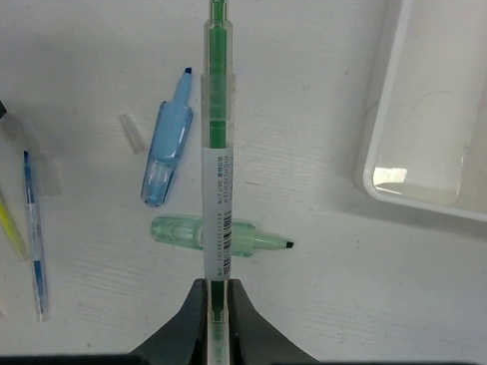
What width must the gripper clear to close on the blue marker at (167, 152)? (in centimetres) 2.5
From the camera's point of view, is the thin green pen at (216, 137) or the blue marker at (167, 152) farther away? blue marker
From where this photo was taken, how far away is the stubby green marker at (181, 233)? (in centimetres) 31.5
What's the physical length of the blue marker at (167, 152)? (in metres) 0.113
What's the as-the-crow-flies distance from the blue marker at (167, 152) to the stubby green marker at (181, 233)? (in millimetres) 65
